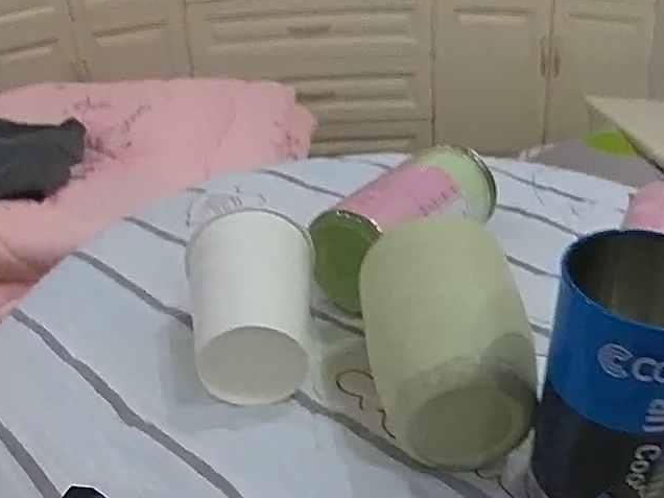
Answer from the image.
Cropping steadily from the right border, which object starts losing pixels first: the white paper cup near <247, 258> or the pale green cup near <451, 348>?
the pale green cup
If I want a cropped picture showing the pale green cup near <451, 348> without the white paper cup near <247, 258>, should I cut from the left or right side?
left
